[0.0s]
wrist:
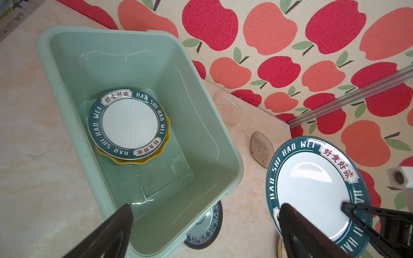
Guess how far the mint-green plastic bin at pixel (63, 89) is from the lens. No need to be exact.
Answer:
207 millimeters
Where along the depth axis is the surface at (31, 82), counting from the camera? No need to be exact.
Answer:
342 millimeters
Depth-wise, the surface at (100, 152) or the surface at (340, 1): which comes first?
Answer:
the surface at (100, 152)
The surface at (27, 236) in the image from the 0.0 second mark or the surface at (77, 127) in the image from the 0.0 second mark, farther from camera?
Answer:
the surface at (27, 236) in the image from the 0.0 second mark
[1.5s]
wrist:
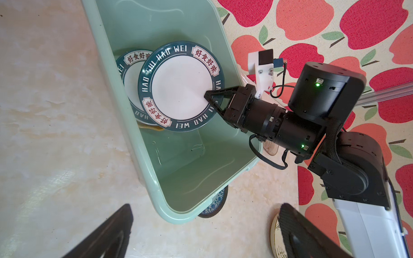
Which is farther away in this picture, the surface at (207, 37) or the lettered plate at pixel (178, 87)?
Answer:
the surface at (207, 37)
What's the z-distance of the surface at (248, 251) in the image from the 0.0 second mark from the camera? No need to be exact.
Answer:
486 millimeters
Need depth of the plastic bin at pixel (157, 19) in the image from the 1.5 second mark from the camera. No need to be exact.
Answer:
330 millimeters
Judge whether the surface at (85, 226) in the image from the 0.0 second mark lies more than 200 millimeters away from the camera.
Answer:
yes
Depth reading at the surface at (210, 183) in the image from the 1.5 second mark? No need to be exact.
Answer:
265 millimeters
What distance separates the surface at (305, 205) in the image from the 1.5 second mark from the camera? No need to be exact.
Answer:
779 millimeters
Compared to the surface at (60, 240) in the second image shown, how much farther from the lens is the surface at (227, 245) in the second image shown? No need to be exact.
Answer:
196 millimeters
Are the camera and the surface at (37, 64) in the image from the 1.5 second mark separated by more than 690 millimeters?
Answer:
no
